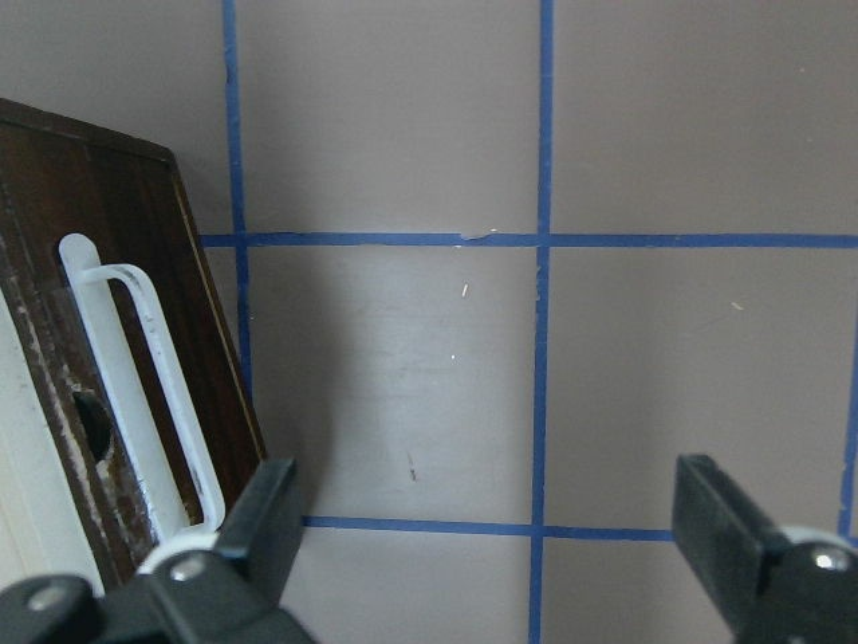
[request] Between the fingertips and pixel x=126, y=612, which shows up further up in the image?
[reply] the fingertips
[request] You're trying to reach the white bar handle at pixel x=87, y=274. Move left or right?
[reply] left
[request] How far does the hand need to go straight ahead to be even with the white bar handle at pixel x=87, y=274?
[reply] 0.181 m
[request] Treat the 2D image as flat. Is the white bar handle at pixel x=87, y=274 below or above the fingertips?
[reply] above
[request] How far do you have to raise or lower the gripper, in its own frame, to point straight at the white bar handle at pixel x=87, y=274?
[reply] up: 0.025 m
